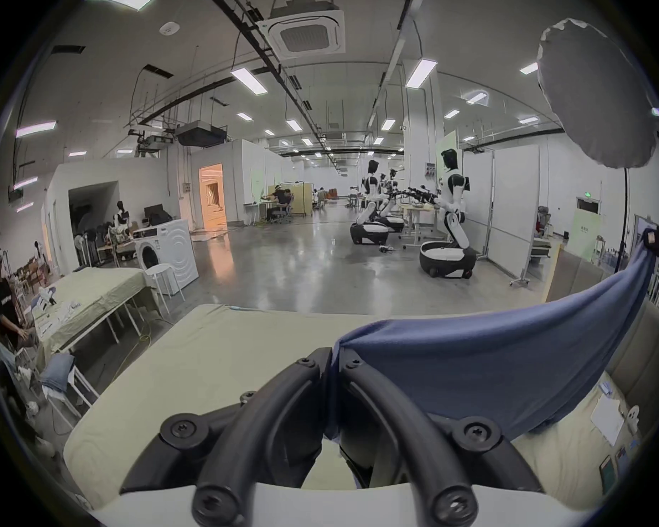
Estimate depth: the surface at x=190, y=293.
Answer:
around 6.8 feet
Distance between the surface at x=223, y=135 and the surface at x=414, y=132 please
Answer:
around 20.6 feet
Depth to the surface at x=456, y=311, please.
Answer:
around 5.2 feet
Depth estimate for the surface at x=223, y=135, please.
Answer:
around 18.3 feet
